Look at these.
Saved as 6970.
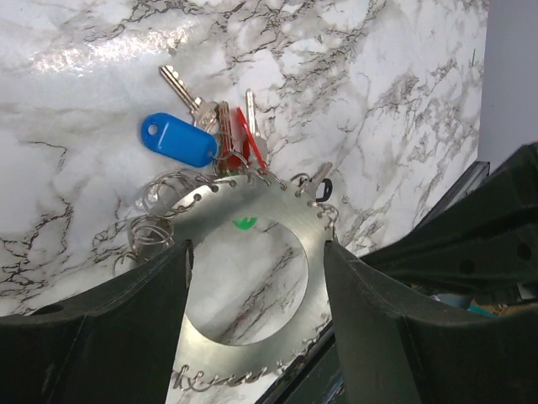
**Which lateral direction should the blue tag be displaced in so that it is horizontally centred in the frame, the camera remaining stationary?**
Right.

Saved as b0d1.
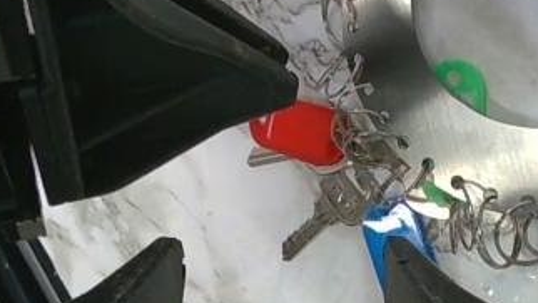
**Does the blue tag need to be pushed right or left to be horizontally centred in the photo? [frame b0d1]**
Left.

